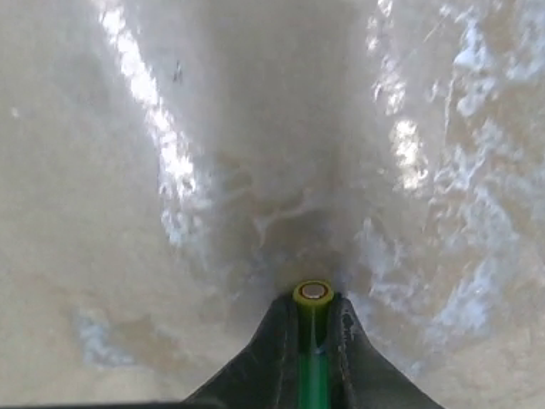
**Question:** Between point [241, 188] and point [201, 371], how far is it?
(a) 5.9 cm
(b) 11.4 cm
**Answer:** (a)

**Question:** Between point [234, 36] and point [291, 258], how far is it?
(a) 5.5 cm
(b) 9.1 cm
**Answer:** (a)

**Question:** Between point [204, 277] and point [106, 287], how far is it?
**Answer:** 2.5 cm

**Question:** Depth reading at point [234, 36]?
(a) 11.8 cm
(b) 25.9 cm
(c) 56.7 cm
(d) 124.1 cm
**Answer:** (a)

**Question:** Could you estimate how far point [146, 230] is from the camera?
(a) 13.9 cm
(b) 29.3 cm
**Answer:** (a)

